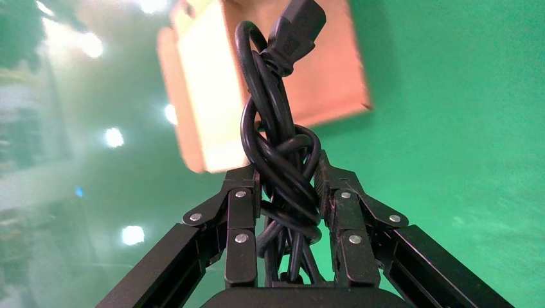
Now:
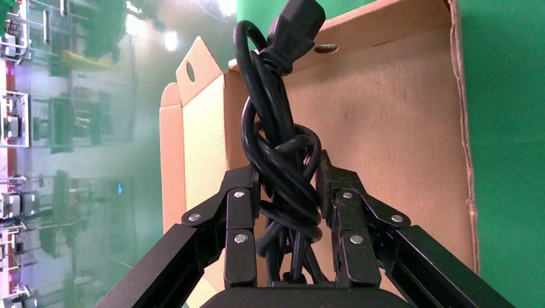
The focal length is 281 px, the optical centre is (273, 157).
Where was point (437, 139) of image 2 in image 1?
[343, 23]
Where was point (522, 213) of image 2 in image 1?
[380, 44]
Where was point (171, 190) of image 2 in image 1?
[182, 115]
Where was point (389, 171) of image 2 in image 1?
[325, 46]
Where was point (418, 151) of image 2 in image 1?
[336, 32]
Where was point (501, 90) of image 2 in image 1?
out of view
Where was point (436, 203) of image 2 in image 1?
[348, 54]
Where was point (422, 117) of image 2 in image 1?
[335, 14]
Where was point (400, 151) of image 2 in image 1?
[328, 34]
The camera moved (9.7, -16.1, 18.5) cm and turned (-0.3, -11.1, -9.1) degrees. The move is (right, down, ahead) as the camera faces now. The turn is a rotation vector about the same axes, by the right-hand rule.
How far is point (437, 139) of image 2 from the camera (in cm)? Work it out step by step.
In image 1: (343, 23)
Lens distortion: small
Without the rotation = (343, 23) rotated by (0.3, 11.1, 9.1) degrees = (428, 29)
Disparity in y = 29 - 139 = -110 px
Pixels from centre = 29 - 157 = -128 px
Depth = (focal length * move down - pixels from centre * move ahead) / disparity = (281 * (-16.1) - (-128) * 18.5) / (-110) = (-4524.1 - (-2368)) / (-110) = -2156.1 / (-110) = 19.6 cm
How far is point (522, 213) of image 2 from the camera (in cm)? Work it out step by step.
In image 1: (380, 44)
Lens distortion: small
Without the rotation = (380, 44) rotated by (0.3, 11.1, 9.1) degrees = (468, 55)
Disparity in y = 55 - 213 = -158 px
Pixels from centre = 55 - 157 = -102 px
Depth = (focal length * move down - pixels from centre * move ahead) / disparity = (281 * (-16.1) - (-102) * 18.5) / (-158) = (-4524.1 - (-1887)) / (-158) = -2637.1 / (-158) = 16.7 cm
